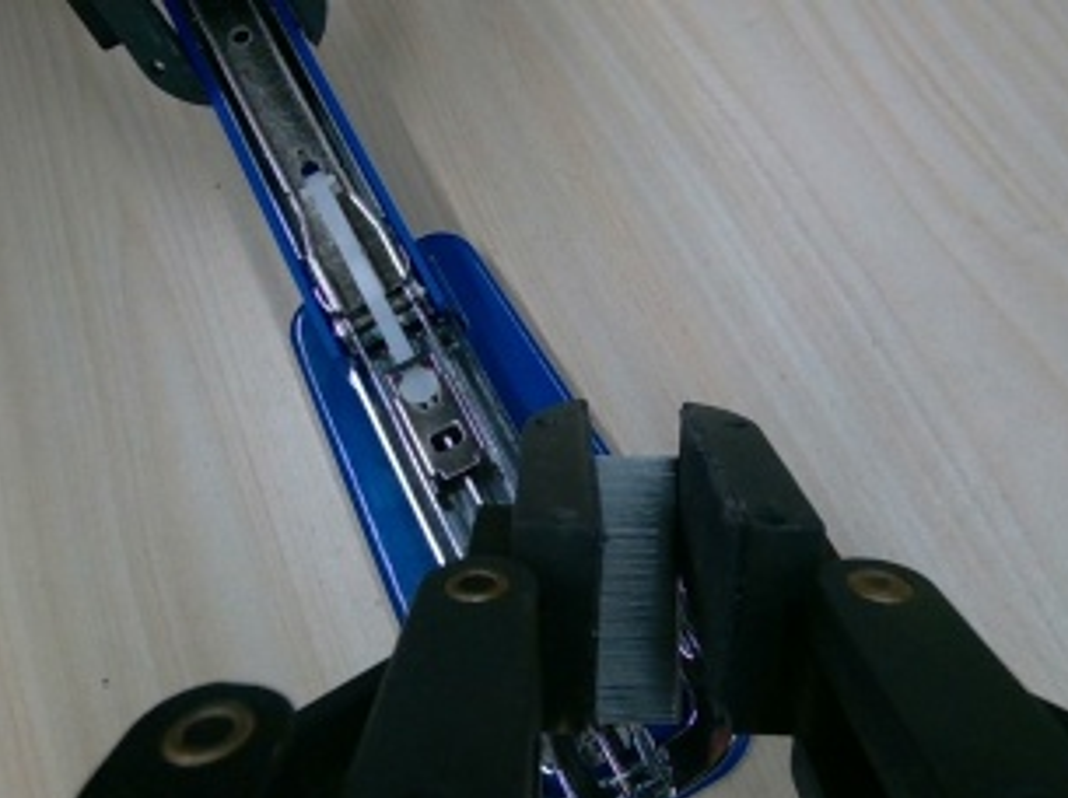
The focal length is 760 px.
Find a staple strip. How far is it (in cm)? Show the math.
Location: (635, 586)
Opposite edges: (637, 456), (637, 719)
Apparent size = 719 - 456 = 263 px
Actual size ≈ 3.4 cm
Distance = focal length * actual size / apparent size = 760 * 3.4 / 263 = 9.8 cm
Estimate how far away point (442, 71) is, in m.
0.21
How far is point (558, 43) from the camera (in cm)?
20.5
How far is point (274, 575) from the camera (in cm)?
17.3
